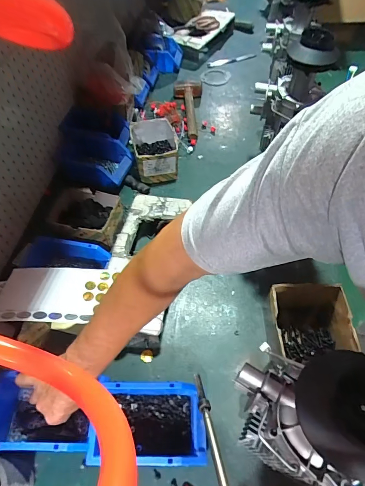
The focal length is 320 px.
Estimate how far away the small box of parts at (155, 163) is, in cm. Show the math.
Edge pixels: (155, 118), (155, 184)
Physical size ≈ 18.2 cm
Size in pixels = 184 − 118 = 66 px
Distance from the camera = focal length × physical size / size in pixels = 320 × 18.2 / 66 = 88.2 cm
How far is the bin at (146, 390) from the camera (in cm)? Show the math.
Edge pixels: (90, 425), (204, 425)
Physical size ≈ 18.9 cm
Size in pixels = 204 − 90 = 114 px
Distance from the camera = focal length × physical size / size in pixels = 320 × 18.9 / 114 = 53.1 cm
